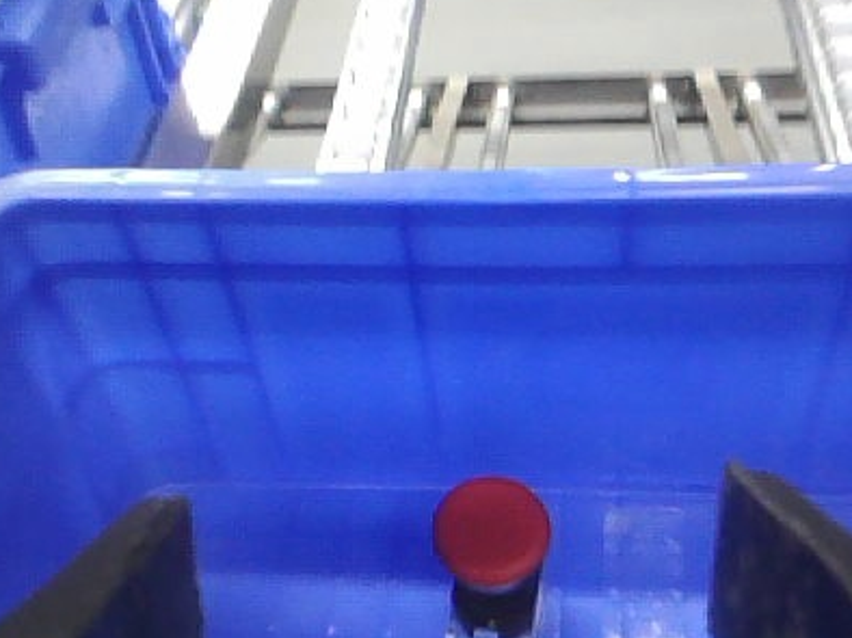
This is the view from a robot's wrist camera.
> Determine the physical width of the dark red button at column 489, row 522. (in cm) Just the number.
4
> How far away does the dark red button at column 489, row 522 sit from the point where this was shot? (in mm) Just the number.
336
